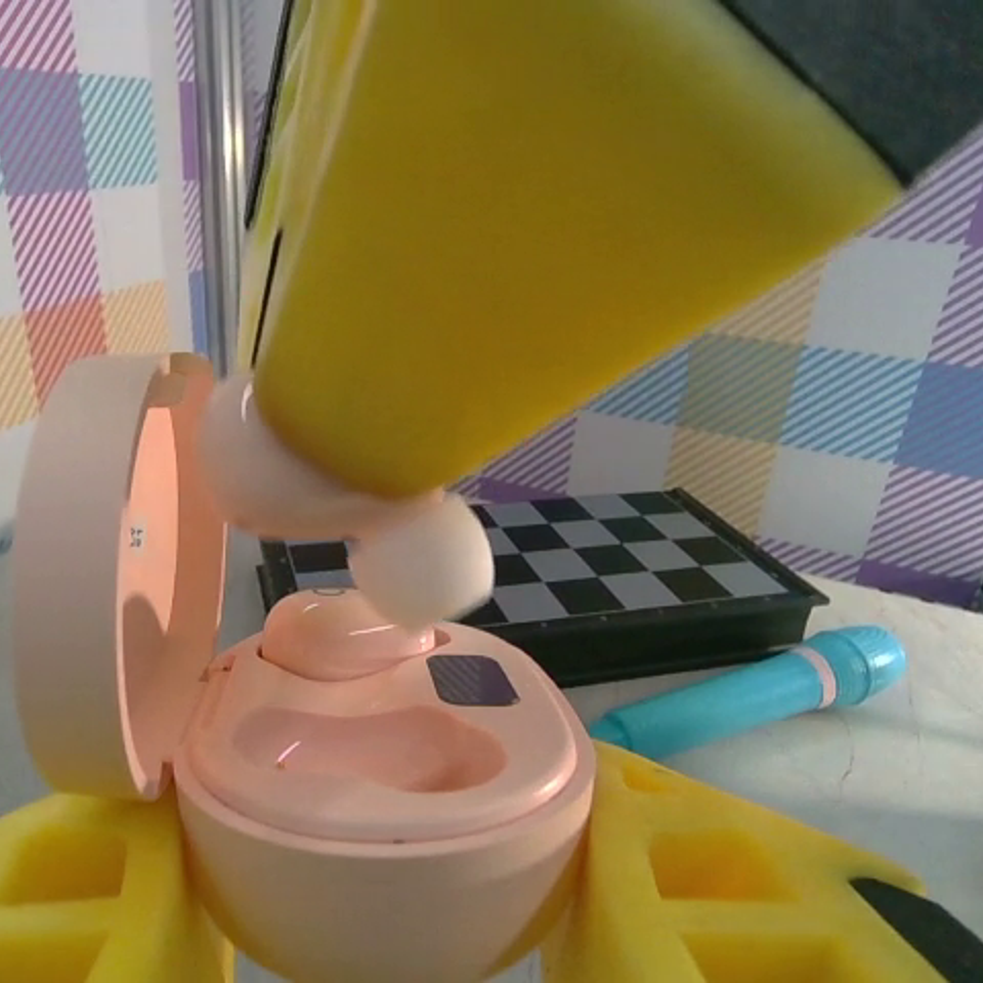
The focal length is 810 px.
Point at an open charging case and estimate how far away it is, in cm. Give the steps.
Position in the image: (375, 822)
Edges: (23, 476), (532, 945)
Span in pixels = sqrt((532 - 23)**2 + (945 - 476)**2) = 692 px
Physical span ~ 5.7 cm
Distance = focal length * physical span / span in pixels = 810 * 5.7 / 692 = 6.7 cm
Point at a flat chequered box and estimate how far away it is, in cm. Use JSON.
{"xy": [558, 576], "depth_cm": 54.0}
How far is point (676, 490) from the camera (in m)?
0.677
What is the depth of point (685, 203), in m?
0.045
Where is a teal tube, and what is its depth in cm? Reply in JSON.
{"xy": [762, 695], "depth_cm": 45.2}
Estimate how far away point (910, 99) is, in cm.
4.4
